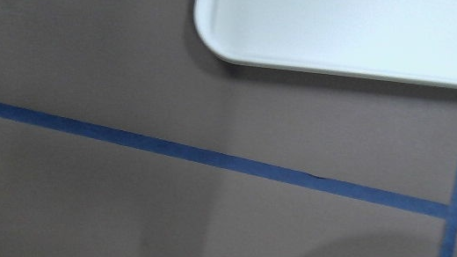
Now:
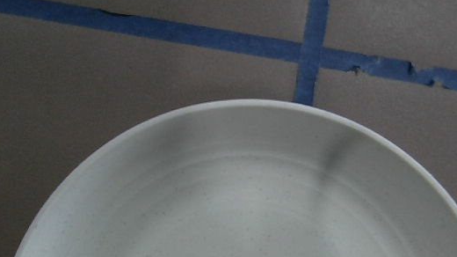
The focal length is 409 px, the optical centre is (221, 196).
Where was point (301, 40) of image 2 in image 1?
[449, 203]
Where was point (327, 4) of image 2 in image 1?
out of view
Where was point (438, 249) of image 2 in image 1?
out of view
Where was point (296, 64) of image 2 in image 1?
[444, 220]
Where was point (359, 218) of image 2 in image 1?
out of view
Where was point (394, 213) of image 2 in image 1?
out of view
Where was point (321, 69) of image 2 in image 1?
out of view
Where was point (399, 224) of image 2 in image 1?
out of view
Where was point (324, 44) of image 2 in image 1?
out of view
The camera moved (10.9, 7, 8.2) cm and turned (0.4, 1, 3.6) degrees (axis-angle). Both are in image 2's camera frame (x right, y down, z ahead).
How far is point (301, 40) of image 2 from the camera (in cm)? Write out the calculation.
Match in image 1: (449, 203)
Lens distortion: small
With the camera's turn undone = (449, 203) rotated by (-0.4, -1, -3.6) degrees = (440, 192)
Shift in y = 192 - 40 = 152 px
Pixels from centre = 192 - 196 = -4 px
Depth = (focal length * move down - pixels from centre * move ahead) / shift = (409 * 7 - (-4) * 8.2) / 152 = (2863 - (-32.8)) / 152 = 2895.8 / 152 = 19.1 cm
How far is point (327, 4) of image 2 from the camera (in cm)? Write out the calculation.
Match in image 1: out of view, so can't triangulate
Depth by eye: about 19.5 cm
